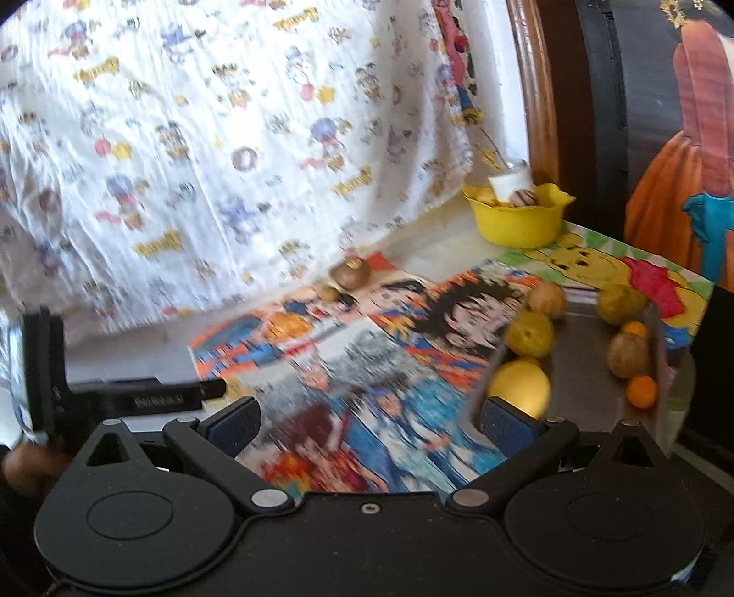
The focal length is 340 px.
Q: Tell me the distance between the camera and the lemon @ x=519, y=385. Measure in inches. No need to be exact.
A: about 11 inches
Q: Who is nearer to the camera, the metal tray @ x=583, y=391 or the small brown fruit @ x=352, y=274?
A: the metal tray
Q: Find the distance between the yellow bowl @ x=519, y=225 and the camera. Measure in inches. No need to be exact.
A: about 21 inches
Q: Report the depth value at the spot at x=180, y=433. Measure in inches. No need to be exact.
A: about 3 inches
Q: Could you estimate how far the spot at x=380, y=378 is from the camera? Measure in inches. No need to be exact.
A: about 15 inches
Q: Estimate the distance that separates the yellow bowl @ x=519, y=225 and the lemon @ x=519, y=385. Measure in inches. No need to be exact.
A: about 14 inches
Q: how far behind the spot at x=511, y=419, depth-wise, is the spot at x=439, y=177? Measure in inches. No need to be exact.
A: about 20 inches
